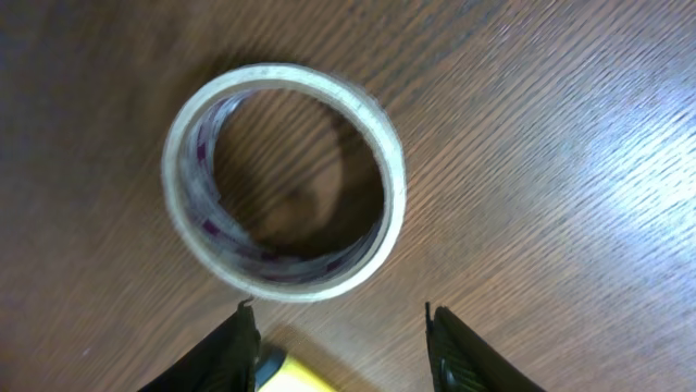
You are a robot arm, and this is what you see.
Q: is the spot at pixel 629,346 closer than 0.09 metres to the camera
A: No.
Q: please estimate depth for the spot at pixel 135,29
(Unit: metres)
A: 0.139
